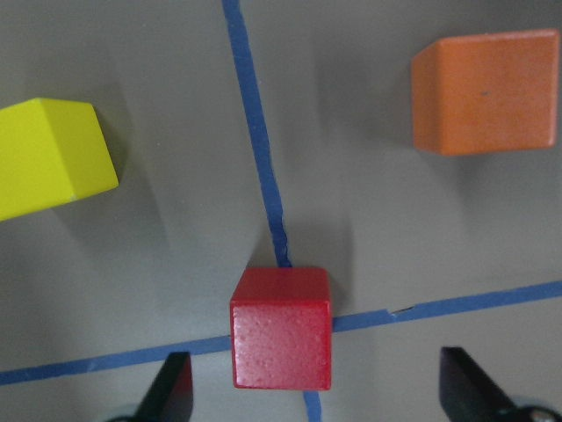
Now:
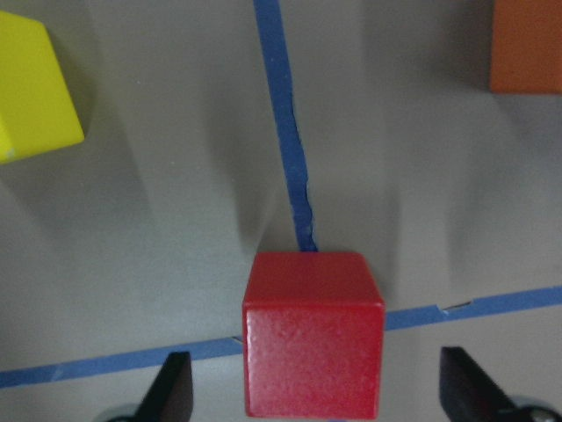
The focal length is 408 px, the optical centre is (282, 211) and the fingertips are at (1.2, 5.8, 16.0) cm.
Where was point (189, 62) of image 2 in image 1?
[194, 130]
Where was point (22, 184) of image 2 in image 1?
[71, 216]
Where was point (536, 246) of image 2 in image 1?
[459, 263]
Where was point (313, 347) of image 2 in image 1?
[280, 334]
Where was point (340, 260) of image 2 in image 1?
[306, 273]
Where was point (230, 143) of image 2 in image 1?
[224, 187]
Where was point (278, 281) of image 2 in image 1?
[258, 287]
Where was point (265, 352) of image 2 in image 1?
[247, 338]
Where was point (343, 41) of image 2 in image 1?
[304, 114]
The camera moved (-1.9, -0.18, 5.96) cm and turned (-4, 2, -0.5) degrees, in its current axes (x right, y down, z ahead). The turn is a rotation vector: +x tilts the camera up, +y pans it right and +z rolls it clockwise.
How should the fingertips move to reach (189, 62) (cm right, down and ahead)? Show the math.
Same point in image 1: (194, 130)
Lens distortion: small
With the camera's turn undone = (194, 130) rotated by (4, -2, 0.5) degrees = (178, 98)
Shift in y = 98 - 62 = 36 px
Pixels from centre = 98 - 211 = -113 px
Depth = (focal length · move down - pixels from centre · move ahead) / shift = (408 · (-0.18) - (-113) · 5.96) / 36 = (-73.44 - (-673.48)) / 36 = 600.04 / 36 = 16.7 cm
Right of the camera = (x - centre x) · depth / focal length = (189 - 282) · 16.7 / 408 = -3.8 cm
Down from the camera = (y - centre y) · depth / focal length = (62 - 211) · 16.7 / 408 = -6.1 cm
Offset = (right, down, depth) - fingertips = (-3.8, -6.1, 16.7) - (1.2, 5.8, 16.0) = (-5.0, -11.9, 0.7) cm
If I closed now, would that point be between the fingertips? no
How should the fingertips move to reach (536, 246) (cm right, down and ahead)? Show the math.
Same point in image 1: (459, 263)
Lens distortion: small
With the camera's turn undone = (459, 263) rotated by (4, -2, 0.5) degrees = (441, 235)
Shift in x = 441 - 536 = -95 px
Pixels from centre = 441 - 282 = 159 px
Depth = (focal length · move right - pixels from centre · move ahead) / shift = (408 · (-1.9) - 159 · 5.96) / (-95) = (-775.2 - 947.64) / (-95) = -1722.84 / (-95) = 18.1 cm
Right of the camera = (x - centre x) · depth / focal length = (536 - 282) · 18.1 / 408 = 11.3 cm
Down from the camera = (y - centre y) · depth / focal length = (246 - 211) · 18.1 / 408 = 1.6 cm
Offset = (right, down, depth) - fingertips = (11.3, 1.6, 18.1) - (1.2, 5.8, 16.0) = (10.1, -4.2, 2.1) cm
If I closed now, would that point be between the fingertips? no
